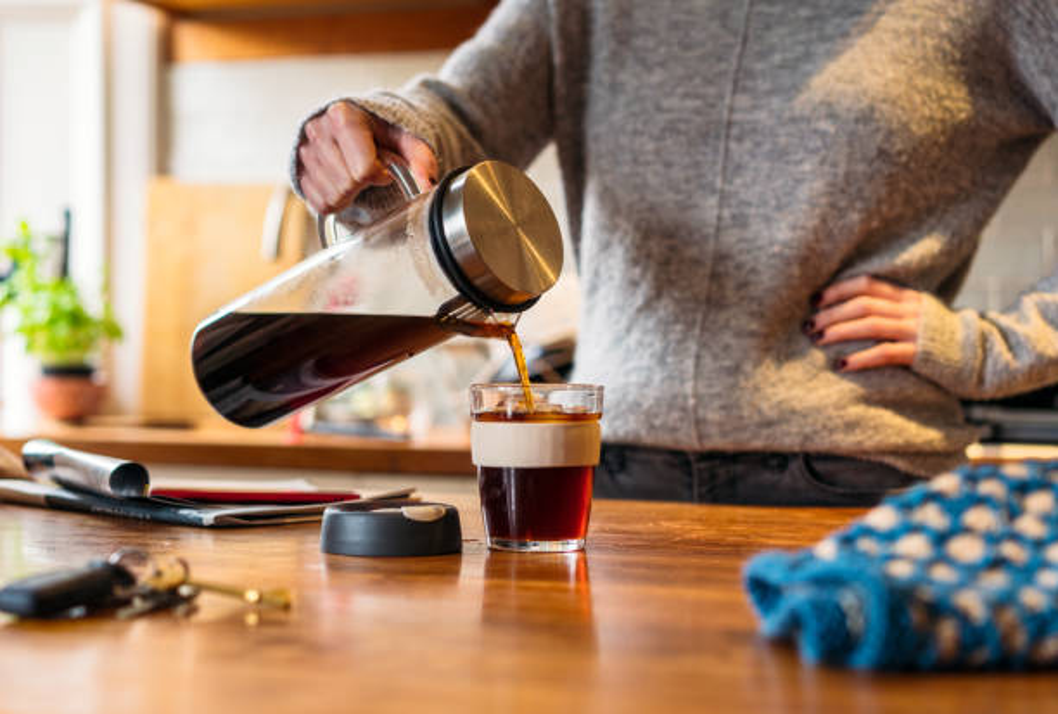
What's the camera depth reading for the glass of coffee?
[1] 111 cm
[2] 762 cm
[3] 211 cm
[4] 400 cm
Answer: 1
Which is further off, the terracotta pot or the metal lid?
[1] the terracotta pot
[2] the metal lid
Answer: 1
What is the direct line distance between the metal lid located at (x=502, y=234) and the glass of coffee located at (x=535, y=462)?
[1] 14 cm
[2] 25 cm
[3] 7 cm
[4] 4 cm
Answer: 1
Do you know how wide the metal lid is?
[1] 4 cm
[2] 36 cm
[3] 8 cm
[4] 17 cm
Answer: 3
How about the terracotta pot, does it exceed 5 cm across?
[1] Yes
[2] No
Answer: 1
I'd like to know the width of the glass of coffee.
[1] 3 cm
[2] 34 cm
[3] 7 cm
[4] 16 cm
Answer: 3
